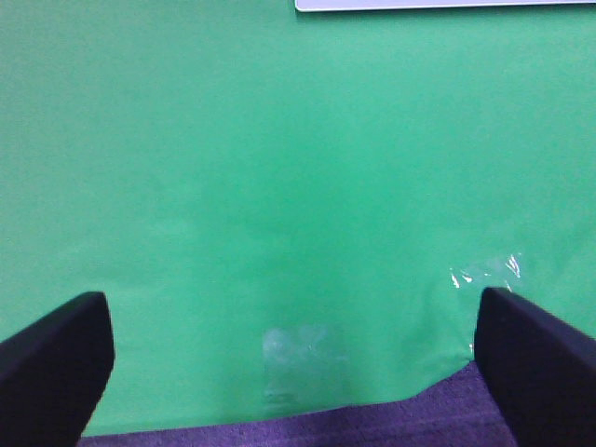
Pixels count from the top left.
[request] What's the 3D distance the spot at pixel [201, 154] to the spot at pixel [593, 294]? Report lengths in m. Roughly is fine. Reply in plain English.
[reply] It comes to 0.32 m.
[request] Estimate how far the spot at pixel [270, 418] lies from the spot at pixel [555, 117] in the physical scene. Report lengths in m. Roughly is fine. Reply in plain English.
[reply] I'd say 0.34 m.
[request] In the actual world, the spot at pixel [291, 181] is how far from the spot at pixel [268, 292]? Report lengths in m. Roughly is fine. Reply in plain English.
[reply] 0.09 m or so.
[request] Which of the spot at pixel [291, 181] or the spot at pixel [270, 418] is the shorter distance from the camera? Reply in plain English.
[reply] The spot at pixel [270, 418] is closer to the camera.
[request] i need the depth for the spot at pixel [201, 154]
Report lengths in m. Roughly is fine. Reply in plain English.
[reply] Depth: 0.38 m.
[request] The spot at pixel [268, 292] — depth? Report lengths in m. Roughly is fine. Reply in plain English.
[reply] The depth is 0.33 m.
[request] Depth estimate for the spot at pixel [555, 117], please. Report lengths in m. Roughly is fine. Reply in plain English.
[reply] It's about 0.40 m away.
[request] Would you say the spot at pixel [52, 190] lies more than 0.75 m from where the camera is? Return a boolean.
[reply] false
